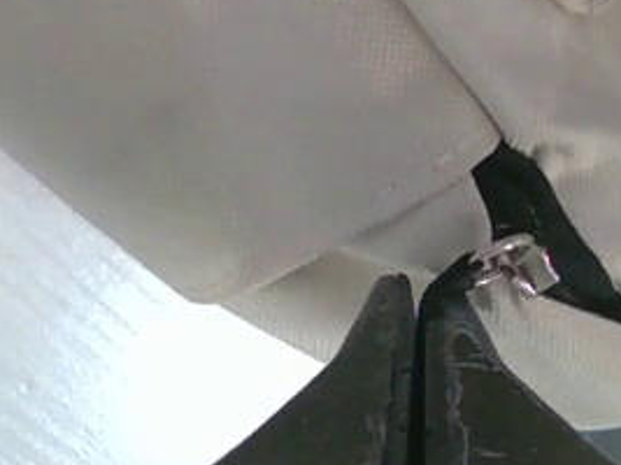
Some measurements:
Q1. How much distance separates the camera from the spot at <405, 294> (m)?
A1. 0.135 meters

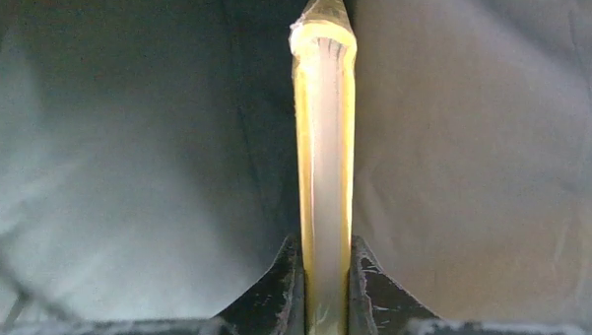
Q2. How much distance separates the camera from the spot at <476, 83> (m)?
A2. 0.181 meters

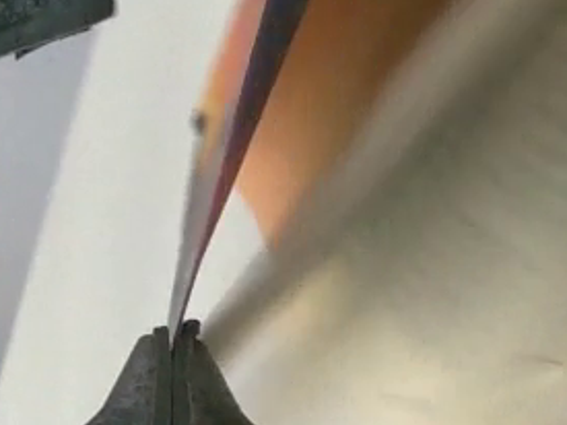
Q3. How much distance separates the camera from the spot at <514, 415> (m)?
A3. 0.198 meters

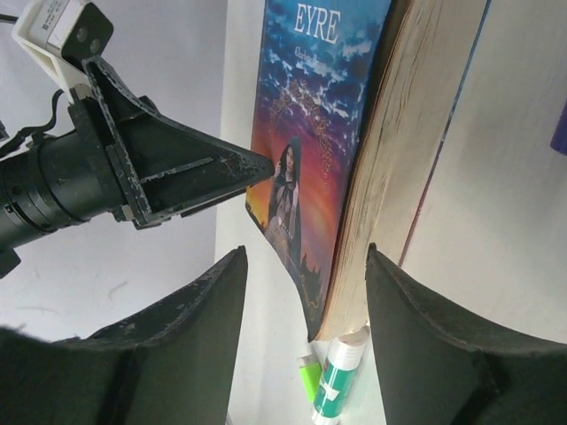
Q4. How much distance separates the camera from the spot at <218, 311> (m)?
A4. 0.101 meters

